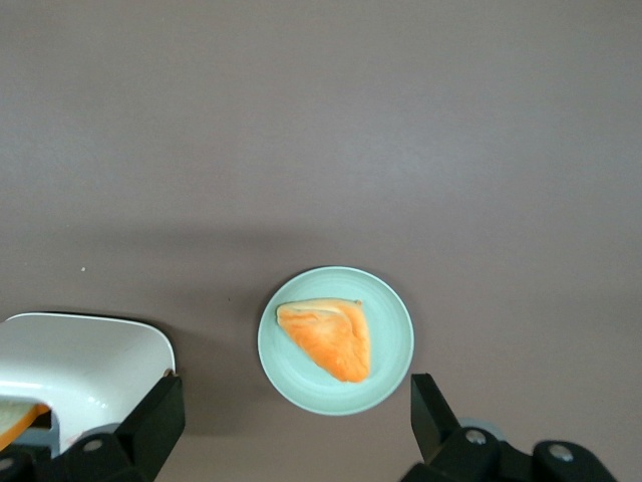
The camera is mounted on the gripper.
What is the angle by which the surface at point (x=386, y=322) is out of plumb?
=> 80 deg
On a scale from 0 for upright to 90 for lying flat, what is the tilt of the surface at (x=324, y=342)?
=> 84 deg
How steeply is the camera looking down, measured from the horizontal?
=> 83 deg
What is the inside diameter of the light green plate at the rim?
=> 7.3 inches
